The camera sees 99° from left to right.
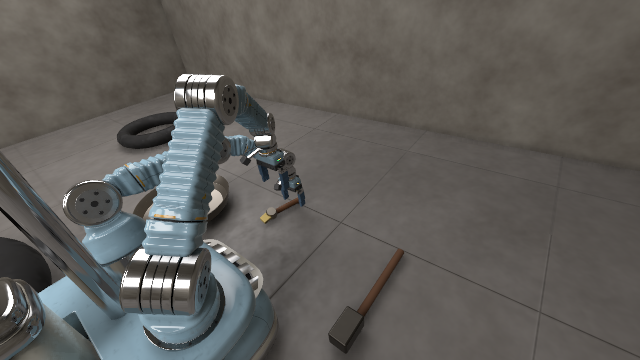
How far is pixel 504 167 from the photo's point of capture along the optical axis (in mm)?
1383

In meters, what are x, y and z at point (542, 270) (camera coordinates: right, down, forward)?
(0.736, 0.299, 0.904)

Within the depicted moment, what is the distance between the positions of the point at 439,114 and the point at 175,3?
2.78 m

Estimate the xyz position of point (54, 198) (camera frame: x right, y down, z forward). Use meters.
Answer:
(-1.523, 0.106, 1.568)

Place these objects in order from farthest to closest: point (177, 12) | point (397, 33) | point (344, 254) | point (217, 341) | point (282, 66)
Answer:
point (177, 12)
point (282, 66)
point (397, 33)
point (344, 254)
point (217, 341)

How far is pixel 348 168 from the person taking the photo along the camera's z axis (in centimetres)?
151.8

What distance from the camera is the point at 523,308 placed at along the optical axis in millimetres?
811

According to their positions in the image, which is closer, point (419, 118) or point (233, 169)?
point (233, 169)

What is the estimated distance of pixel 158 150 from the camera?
6.406 ft

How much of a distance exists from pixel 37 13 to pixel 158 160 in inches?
106.16

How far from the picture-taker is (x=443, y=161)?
1.48m

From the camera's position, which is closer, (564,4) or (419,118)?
(564,4)

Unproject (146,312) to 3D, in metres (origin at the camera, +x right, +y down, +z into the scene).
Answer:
(-0.276, 0.211, 0.435)

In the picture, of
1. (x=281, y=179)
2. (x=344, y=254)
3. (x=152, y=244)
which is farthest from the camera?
(x=344, y=254)

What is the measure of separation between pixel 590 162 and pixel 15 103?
13.173 feet

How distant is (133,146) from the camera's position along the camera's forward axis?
1956 millimetres

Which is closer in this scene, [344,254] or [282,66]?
[344,254]

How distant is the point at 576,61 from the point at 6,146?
3.94 m

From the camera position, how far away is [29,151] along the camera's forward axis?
2.17 meters

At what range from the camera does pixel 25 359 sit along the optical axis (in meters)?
0.45

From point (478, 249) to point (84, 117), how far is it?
3.42m

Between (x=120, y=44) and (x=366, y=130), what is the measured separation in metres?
2.64

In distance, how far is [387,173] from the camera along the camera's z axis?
1.44 meters
